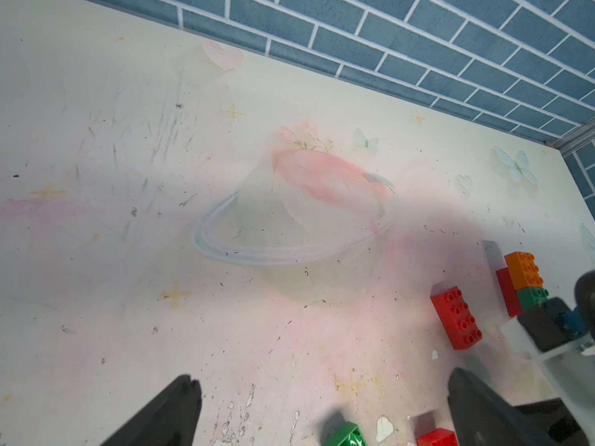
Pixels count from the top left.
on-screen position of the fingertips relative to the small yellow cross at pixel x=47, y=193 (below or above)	below
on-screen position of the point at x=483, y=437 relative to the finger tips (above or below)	below
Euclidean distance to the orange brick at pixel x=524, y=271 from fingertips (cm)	38.8
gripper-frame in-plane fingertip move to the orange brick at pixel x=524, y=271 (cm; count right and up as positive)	(27.8, -12.8)
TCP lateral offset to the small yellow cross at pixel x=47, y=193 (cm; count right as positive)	-23.7
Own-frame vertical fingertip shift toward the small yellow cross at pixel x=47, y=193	up
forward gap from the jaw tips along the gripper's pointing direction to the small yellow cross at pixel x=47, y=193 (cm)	15.4
